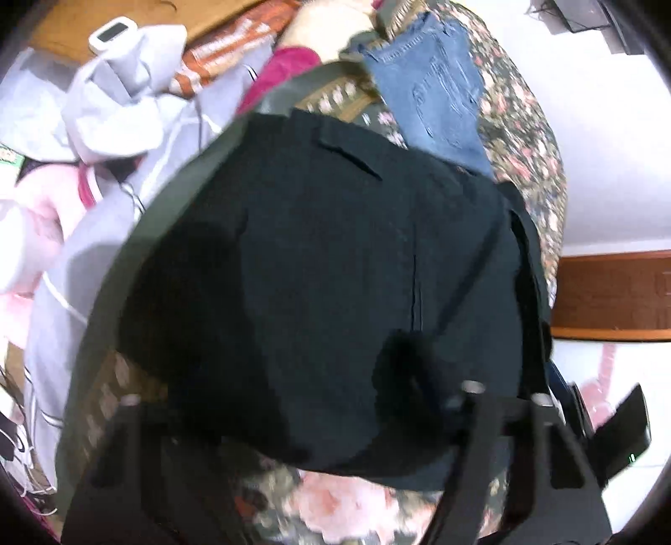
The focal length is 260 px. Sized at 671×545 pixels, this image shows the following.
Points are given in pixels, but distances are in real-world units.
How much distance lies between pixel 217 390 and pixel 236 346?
0.061 feet

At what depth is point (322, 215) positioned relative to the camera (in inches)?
4.80

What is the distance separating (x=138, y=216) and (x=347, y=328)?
0.134 meters

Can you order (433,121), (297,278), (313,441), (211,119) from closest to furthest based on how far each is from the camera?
(313,441), (297,278), (211,119), (433,121)

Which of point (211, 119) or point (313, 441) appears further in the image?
point (211, 119)

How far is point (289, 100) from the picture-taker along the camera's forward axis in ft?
0.543

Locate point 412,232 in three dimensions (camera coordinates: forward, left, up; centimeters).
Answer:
(13.5, -4.1, 2.1)

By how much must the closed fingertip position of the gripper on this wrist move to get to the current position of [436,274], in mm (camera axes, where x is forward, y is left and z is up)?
(1, -54, 33)

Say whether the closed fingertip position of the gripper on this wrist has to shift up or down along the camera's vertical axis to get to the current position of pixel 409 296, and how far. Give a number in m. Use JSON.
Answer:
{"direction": "up", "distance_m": 0.023}

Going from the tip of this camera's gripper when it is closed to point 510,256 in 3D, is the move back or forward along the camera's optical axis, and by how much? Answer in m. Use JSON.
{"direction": "forward", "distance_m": 0.026}

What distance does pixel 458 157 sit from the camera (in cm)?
29.9

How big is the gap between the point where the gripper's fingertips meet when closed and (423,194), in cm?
9.8

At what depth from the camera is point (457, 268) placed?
0.452 ft

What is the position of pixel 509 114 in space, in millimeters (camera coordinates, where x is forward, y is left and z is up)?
(442, -426, 385)

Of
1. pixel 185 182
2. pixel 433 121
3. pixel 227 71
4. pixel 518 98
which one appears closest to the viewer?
pixel 185 182

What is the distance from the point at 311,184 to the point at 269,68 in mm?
149

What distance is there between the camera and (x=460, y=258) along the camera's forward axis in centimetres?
14.1

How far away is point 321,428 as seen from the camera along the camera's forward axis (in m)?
0.086

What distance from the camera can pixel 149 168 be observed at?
5.30 inches

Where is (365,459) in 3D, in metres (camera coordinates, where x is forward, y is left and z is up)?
(0.087, -0.012, -0.079)

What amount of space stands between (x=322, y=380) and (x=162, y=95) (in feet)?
0.915

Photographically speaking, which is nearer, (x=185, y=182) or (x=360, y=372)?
(x=360, y=372)

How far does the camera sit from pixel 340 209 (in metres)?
0.126

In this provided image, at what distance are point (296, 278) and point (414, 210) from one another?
0.080 metres

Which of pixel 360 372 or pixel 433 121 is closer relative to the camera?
pixel 360 372

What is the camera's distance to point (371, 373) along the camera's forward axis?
10.1 centimetres

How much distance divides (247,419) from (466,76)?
0.556m
